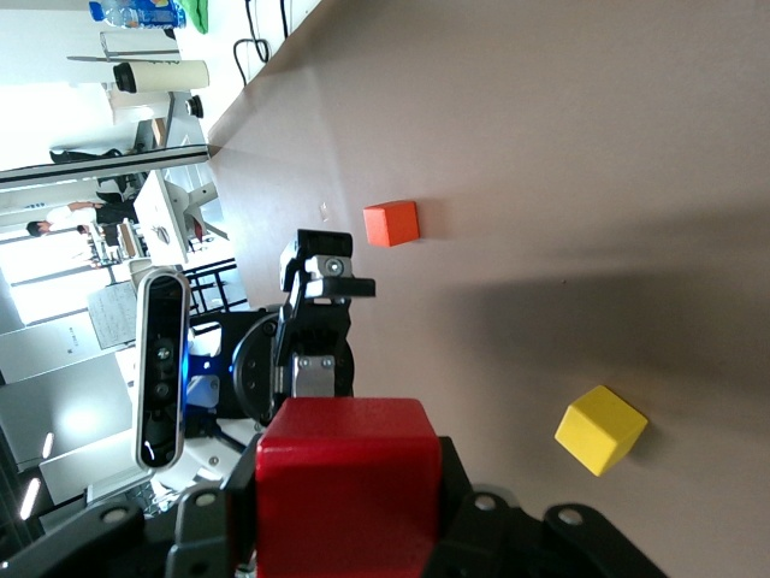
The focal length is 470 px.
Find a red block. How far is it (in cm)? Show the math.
Position in the image: (349, 466)
Edge pixels: (258, 487), (438, 487)
Size in the image = 438 - 258 = 180 px
True size ~ 4.8 cm
Distance = focal length * true size / size in the image = 470 * 4.8 / 180 = 12.5 cm
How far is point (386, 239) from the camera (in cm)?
57.3
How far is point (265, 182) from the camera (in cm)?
101.3
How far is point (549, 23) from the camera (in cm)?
37.3
